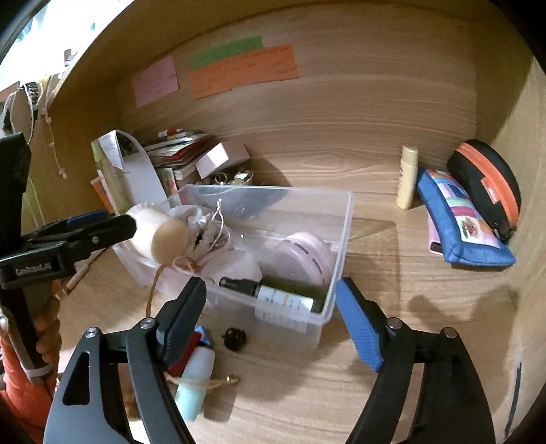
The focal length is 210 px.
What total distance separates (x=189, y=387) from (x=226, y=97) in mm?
416

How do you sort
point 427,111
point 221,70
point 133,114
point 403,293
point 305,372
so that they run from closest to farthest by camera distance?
point 305,372
point 403,293
point 427,111
point 221,70
point 133,114

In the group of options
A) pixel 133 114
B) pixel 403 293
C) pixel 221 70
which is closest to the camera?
pixel 403 293

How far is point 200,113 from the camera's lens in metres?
0.359

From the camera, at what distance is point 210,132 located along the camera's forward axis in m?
0.379

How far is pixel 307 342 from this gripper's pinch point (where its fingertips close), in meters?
0.070

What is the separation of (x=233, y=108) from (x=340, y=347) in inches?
15.35

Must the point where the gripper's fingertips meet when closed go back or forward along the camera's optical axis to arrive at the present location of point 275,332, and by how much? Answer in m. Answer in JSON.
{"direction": "forward", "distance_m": 0.034}

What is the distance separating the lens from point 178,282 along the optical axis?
0.589ft

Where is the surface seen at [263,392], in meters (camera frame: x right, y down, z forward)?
(-0.006, 0.138, 0.135)

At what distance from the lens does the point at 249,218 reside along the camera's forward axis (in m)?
0.313

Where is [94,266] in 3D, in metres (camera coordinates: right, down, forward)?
(-0.356, 0.081, 0.310)

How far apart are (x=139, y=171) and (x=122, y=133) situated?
0.315ft

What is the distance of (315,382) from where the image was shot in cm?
13.6

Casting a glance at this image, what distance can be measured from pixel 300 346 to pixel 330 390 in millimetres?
51

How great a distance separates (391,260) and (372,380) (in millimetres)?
146

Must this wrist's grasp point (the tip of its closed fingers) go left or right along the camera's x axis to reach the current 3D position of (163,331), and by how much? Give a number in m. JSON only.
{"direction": "left", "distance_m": 0.042}

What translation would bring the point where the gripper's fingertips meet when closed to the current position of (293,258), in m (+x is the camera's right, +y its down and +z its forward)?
(0.019, -0.009, 0.051)

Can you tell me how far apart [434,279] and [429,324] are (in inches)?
2.42

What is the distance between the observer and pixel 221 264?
8.79 inches

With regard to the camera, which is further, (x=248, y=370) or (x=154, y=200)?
(x=154, y=200)

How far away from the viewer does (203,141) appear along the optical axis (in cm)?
36.2

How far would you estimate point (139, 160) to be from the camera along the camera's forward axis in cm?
30.7

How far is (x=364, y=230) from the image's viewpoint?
279 millimetres

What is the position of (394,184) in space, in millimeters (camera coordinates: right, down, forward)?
(222, -76, 323)

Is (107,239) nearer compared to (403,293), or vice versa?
(107,239)
